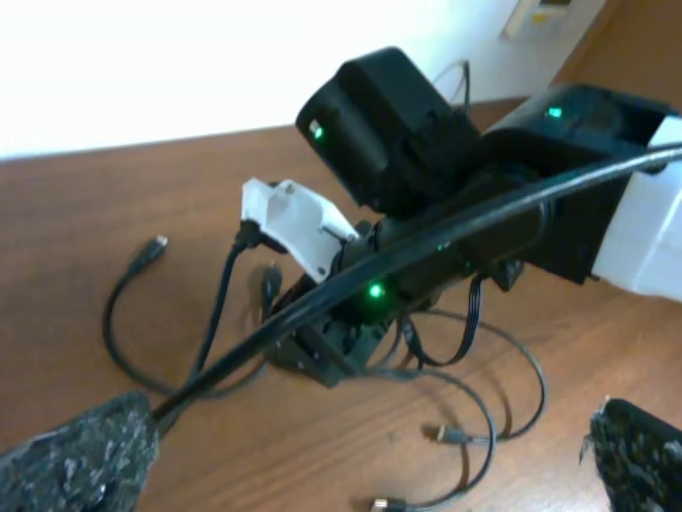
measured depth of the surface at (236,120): 24.0 inches
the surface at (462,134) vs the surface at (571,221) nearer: the surface at (571,221)
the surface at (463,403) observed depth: 18.7 inches
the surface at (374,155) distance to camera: 9.1 inches
